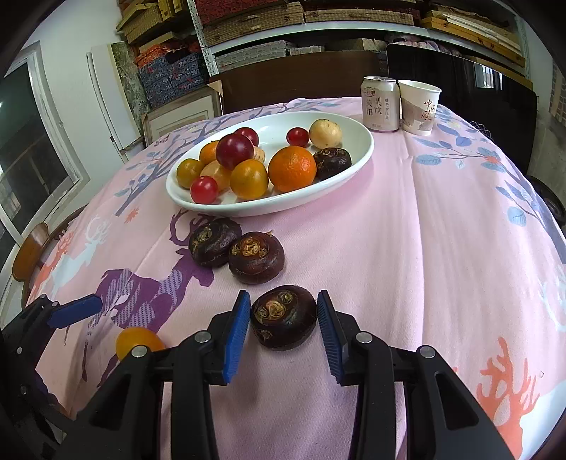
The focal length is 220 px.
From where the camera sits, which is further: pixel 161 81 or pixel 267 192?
pixel 161 81

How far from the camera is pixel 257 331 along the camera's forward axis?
11.4 centimetres

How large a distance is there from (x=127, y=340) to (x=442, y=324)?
0.672ft

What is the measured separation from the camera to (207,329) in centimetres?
8.6

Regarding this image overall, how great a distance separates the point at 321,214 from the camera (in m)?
0.191

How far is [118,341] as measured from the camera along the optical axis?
110 mm

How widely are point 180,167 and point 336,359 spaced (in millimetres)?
253

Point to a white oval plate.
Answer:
(357,159)

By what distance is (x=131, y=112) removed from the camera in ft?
3.367

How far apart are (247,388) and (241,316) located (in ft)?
0.166

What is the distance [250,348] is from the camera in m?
0.124

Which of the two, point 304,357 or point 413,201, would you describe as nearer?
point 304,357

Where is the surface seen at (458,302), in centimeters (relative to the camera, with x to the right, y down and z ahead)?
(11.5, 4.0, 10.6)

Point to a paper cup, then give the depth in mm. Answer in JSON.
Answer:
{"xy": [419, 105], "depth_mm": 231}

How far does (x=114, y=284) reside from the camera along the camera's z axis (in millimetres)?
183

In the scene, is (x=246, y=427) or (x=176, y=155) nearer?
(x=246, y=427)

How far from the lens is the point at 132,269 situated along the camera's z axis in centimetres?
19.2

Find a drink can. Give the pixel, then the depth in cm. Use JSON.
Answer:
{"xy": [379, 104], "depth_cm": 26.0}

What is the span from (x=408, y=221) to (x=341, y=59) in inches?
40.48

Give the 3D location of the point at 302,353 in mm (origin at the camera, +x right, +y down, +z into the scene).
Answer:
(11, 66, 116)

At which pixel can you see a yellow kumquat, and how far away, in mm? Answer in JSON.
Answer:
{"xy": [138, 340], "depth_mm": 109}
